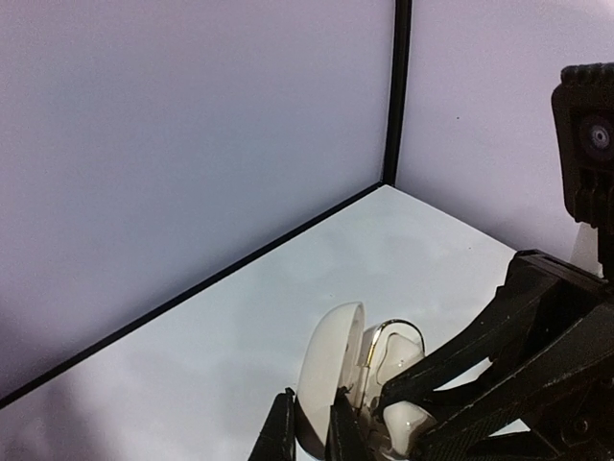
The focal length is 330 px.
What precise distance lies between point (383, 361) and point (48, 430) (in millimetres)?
584

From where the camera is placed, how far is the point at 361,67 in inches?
26.18

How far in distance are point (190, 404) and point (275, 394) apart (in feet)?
0.43

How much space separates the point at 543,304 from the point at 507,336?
0.02 metres

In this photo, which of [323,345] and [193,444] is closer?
[323,345]

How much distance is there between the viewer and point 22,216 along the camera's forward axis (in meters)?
0.35

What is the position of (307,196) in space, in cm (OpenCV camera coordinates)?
(1.9, -8.0, 74.6)

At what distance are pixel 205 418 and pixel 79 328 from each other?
0.29m

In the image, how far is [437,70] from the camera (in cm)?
67.5

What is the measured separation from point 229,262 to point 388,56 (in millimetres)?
612

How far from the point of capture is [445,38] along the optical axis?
2.022 ft

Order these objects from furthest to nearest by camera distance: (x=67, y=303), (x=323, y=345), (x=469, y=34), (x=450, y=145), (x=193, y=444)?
(x=450, y=145) > (x=469, y=34) > (x=67, y=303) > (x=193, y=444) > (x=323, y=345)

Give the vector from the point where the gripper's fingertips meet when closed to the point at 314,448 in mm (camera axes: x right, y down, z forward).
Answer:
(2, 6, -14)

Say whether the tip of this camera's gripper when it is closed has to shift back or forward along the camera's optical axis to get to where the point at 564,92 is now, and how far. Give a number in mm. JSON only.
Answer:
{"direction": "back", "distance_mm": 21}

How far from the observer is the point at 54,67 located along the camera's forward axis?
0.30 m

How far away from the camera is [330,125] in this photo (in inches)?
27.22

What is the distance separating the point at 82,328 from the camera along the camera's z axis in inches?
19.45

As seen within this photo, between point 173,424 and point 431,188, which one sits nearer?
point 173,424

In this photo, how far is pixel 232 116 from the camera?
0.53 metres

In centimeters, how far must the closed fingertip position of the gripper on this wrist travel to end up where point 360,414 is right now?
1.8

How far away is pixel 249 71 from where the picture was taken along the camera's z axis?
19.81 inches

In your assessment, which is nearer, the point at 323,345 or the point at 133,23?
the point at 323,345

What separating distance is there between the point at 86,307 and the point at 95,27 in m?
0.45

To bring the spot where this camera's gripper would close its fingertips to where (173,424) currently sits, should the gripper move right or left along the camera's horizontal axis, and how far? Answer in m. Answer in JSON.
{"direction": "left", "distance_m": 0.186}

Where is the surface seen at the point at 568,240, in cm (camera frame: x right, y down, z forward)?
(62.3, 2.1, 58.5)

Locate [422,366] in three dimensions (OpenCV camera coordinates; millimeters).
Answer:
(37, 41, 89)

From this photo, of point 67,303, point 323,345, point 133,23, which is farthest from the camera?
point 67,303
